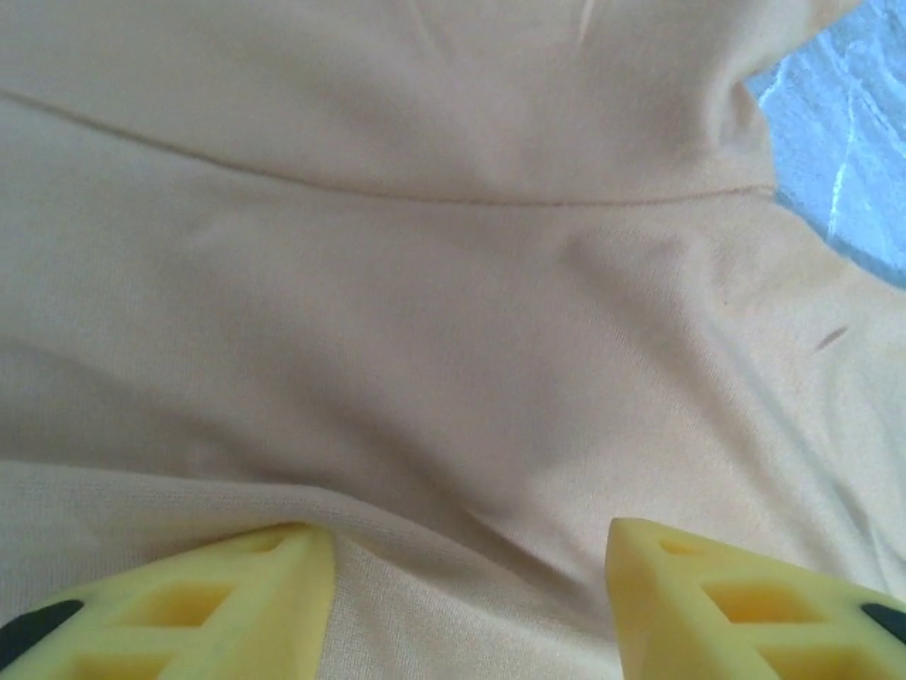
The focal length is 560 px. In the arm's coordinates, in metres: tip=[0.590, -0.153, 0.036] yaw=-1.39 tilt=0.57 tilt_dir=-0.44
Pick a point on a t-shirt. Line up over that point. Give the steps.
T-shirt: at (425, 284)
Going straight down, the gripper lands at: (449, 532)
Gap right in the image: about -0.005 m
Gap up in the image: about 0.045 m
Image right, in the arm's axes = (cos(yaw), sin(yaw)) = (cos(-1.39), sin(-1.39)) = (0.180, -0.984)
Image up, in the arm's axes = (-sin(yaw), cos(yaw)) = (0.984, 0.180)
Move = gap right * image right + gap up * image up = -0.005 * (0.180, -0.984) + 0.045 * (0.984, 0.180) = (0.043, 0.013) m
New position = tip + move = (0.590, -0.153) + (0.043, 0.013) = (0.633, -0.140) m
Length of the move = sqrt(0.043^2 + 0.013^2) = 0.045 m
Lined up already (within 0.02 m)? 0.045 >= 0.02, so no
